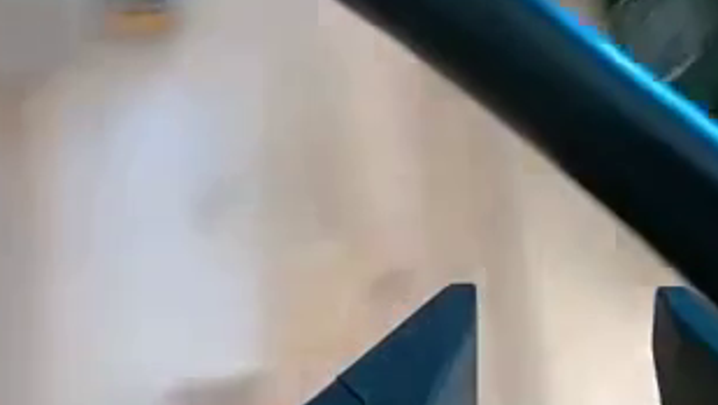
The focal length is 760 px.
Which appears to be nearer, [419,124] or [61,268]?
[61,268]

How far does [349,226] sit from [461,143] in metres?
0.090

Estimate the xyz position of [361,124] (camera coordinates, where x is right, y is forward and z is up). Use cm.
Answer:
(0.3, 44.5, 4.5)

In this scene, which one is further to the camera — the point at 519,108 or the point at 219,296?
the point at 219,296

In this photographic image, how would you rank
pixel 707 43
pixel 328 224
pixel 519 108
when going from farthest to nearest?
pixel 328 224 > pixel 707 43 > pixel 519 108

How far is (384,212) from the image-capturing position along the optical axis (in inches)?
17.13

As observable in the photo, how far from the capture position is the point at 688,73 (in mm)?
265

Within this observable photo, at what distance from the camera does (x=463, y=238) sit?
1.457 ft

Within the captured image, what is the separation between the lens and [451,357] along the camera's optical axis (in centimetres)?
8.0

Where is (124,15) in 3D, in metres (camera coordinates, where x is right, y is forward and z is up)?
(-0.121, 0.423, 0.099)

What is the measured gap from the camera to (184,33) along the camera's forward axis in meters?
0.429

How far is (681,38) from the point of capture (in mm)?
265

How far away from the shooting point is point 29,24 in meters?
0.408

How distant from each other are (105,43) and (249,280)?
0.144 metres

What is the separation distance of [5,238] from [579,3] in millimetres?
283

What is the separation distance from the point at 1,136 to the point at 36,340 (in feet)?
0.324

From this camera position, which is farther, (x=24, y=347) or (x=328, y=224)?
(x=328, y=224)

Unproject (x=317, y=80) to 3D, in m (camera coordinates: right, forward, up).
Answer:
(-0.022, 0.444, 0.070)

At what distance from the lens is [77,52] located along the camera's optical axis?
16.20 inches

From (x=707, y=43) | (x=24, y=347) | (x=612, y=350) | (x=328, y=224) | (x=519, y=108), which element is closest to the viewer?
(x=519, y=108)

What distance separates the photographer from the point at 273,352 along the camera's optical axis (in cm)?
39.8

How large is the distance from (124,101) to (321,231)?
12.0cm

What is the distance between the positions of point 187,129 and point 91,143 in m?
0.045
